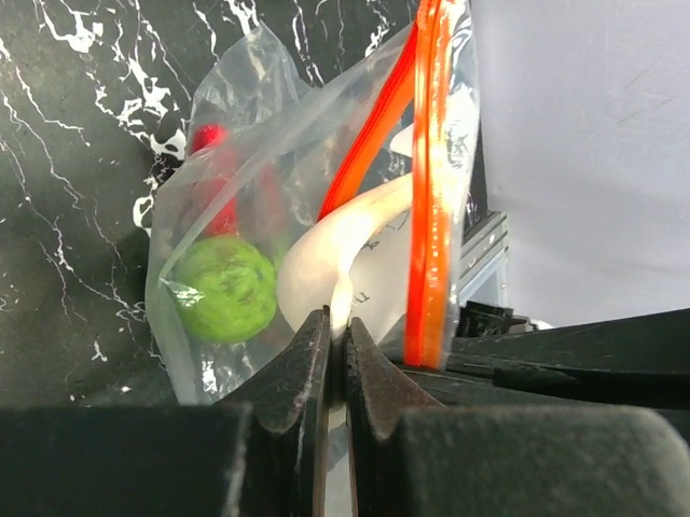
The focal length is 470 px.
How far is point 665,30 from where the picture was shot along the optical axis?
1.788ft

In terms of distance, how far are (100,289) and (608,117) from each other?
63.7 cm

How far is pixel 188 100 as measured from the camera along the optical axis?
0.33 metres

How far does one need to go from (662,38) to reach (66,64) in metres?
0.63

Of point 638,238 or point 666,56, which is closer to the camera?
point 666,56

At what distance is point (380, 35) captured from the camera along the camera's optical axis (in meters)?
0.49

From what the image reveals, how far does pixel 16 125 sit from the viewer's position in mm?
254

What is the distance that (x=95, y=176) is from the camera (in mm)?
288

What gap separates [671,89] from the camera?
56.5cm

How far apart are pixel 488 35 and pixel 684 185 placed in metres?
0.33

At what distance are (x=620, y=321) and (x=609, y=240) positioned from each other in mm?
618

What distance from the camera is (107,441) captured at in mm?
32

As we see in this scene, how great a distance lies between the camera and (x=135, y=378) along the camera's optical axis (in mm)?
324

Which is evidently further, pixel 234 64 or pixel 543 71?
pixel 543 71

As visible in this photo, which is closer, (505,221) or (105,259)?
(105,259)

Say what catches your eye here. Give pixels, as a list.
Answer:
- green round fruit (222, 289)
- zip-top bag (219, 183)

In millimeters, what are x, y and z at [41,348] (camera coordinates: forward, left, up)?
(276, 182, -54)

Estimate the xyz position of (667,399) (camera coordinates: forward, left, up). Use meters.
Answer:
(0.146, -0.102, -0.045)
